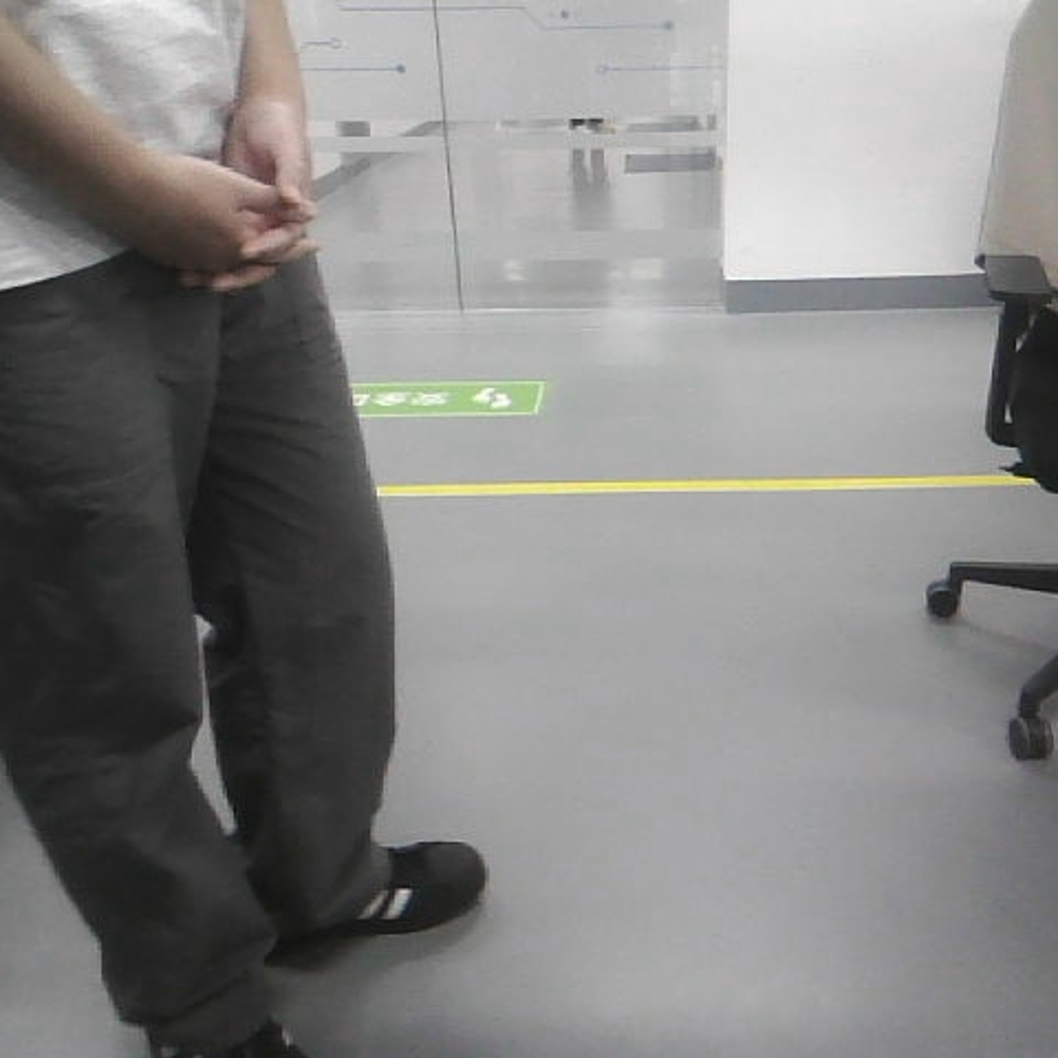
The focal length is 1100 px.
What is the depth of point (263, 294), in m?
0.88
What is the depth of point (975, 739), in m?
1.57
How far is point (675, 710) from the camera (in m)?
1.65
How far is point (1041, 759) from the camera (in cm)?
150.9
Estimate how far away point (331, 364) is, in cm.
94.4
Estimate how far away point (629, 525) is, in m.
2.26
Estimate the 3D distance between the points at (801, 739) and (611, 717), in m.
0.29
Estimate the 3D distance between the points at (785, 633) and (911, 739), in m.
0.35
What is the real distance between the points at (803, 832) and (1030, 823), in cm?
29.4
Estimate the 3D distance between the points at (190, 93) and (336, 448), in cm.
30.3
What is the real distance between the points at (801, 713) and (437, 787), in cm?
53.9
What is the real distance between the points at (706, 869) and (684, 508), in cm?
105.1
